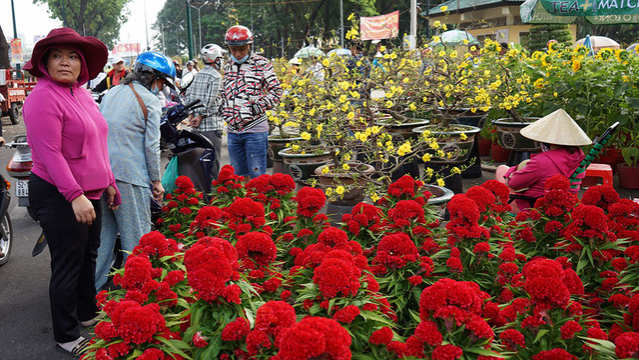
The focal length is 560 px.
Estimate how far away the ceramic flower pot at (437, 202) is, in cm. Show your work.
Edge pixels: (440, 186), (440, 219)
Physical size ≈ 30.5 cm
Size in the image = 219 - 186 = 33 px
Depth = focal length * physical size / size in the image = 560 * 30.5 / 33 = 517.6 cm
